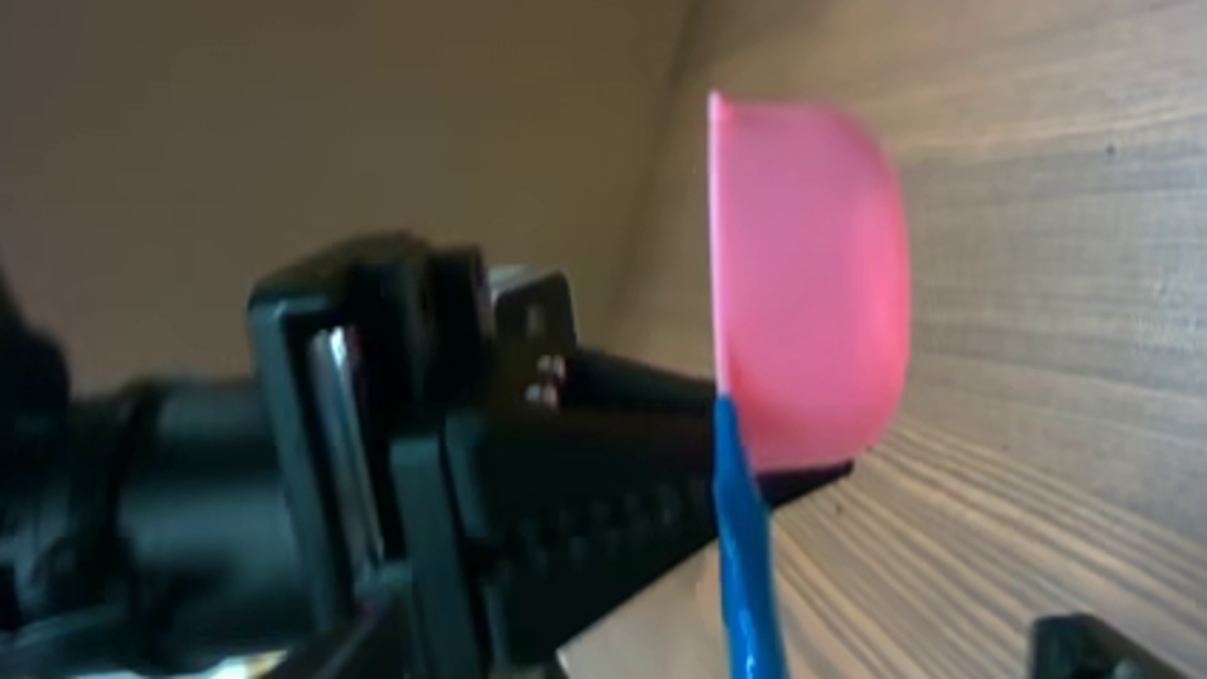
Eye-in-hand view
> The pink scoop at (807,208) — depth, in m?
0.153 metres
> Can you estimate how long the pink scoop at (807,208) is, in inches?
2.5 inches
